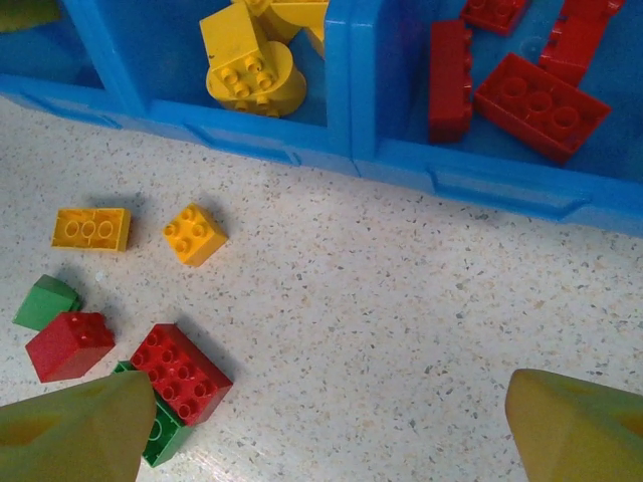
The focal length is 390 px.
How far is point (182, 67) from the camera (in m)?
0.275
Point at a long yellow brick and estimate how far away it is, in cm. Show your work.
Position in the image: (89, 229)
Edges: (90, 208), (90, 249)
Apparent span = 249 − 208 = 41 px
Physical span ≈ 3.1 cm
Distance from the camera = focal length × physical span / apparent span = 390 × 3.1 / 41 = 29.5 cm
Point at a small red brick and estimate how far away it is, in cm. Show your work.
Position in the image: (68, 345)
Edges: (49, 323), (90, 368)
Apparent span = √((90 − 49)² + (368 − 323)²) = 61 px
Physical span ≈ 4.3 cm
Distance from the camera = focal length × physical span / apparent span = 390 × 4.3 / 61 = 27.5 cm
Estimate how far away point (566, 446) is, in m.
0.072
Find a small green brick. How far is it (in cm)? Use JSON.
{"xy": [45, 300], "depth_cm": 28.5}
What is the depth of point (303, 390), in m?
0.246
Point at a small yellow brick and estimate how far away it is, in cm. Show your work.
Position in the image: (194, 235)
Edges: (176, 216), (210, 255)
Apparent span = √((210 − 176)² + (255 − 216)²) = 52 px
Physical span ≈ 3.5 cm
Distance from the camera = focal length × physical span / apparent span = 390 × 3.5 / 52 = 26.2 cm
